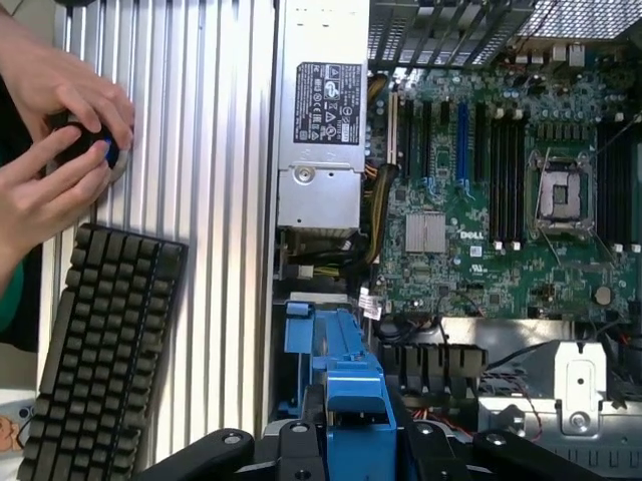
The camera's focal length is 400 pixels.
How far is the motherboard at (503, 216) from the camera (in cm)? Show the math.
Physical size ≈ 28.6 cm
Edge pixels: (502, 67), (504, 317)
Size in the image = √((504 - 502)² + (317 - 67)²) = 250 px
Depth = focal length × physical size / size in the image = 400 × 28.6 / 250 = 45.8 cm
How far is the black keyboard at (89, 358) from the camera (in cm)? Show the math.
Physical size ≈ 11.5 cm
Edge pixels: (50, 349), (153, 374)
Size in the image = √((153 - 50)² + (374 - 349)²) = 106 px
Depth = focal length × physical size / size in the image = 400 × 11.5 / 106 = 43.4 cm
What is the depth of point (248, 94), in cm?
47.3
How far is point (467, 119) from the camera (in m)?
0.443
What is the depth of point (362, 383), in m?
0.111
